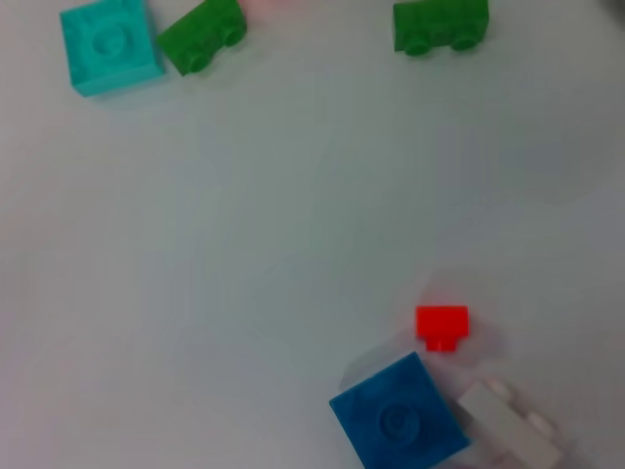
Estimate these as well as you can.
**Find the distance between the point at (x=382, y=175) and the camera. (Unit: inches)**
8.2

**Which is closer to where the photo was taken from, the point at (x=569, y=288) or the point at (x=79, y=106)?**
point at (x=569, y=288)

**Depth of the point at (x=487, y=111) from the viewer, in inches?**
8.2

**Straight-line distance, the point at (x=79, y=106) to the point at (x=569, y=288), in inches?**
7.3

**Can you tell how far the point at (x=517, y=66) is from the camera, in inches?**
8.3

